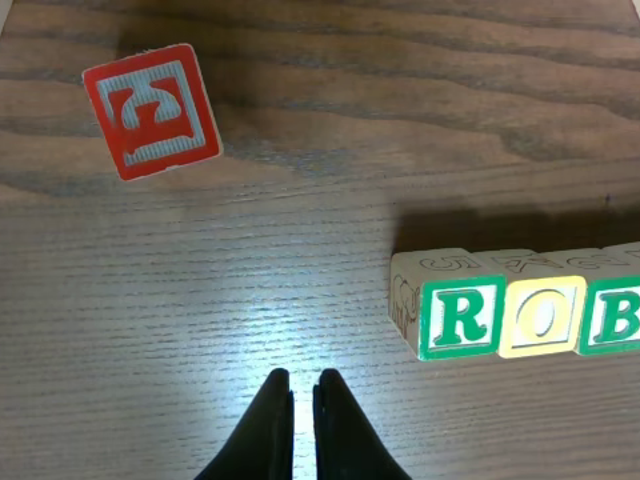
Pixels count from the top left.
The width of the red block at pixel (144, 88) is 29 millimetres.
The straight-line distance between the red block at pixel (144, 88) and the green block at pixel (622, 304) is 171 millimetres.
